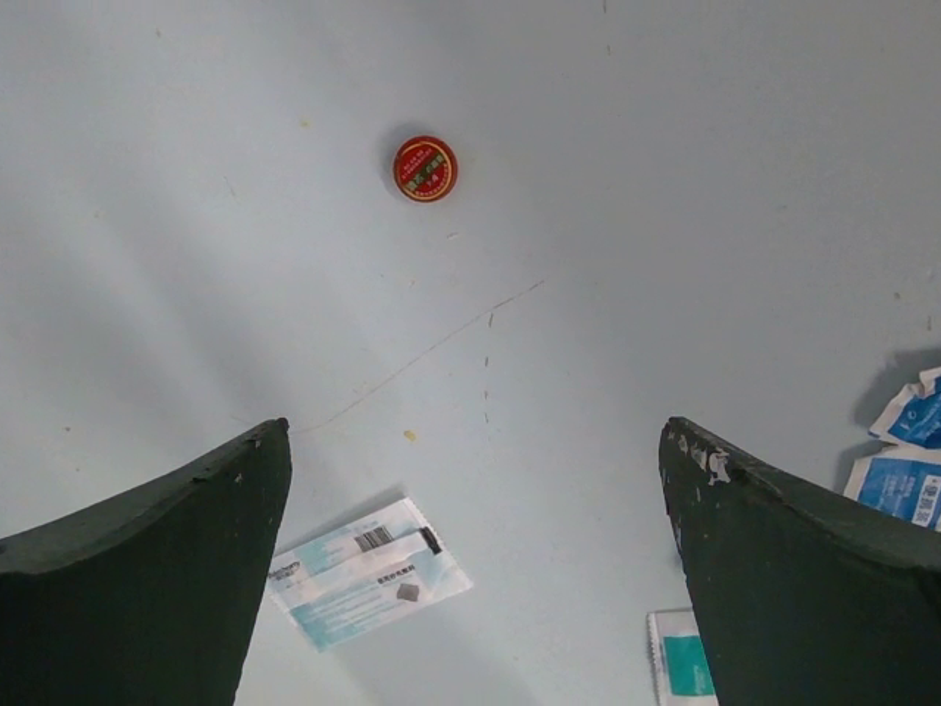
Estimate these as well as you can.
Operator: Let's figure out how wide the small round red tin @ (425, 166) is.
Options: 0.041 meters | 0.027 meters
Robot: 0.027 meters
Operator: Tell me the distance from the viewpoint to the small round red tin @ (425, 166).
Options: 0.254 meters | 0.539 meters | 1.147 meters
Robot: 0.254 meters
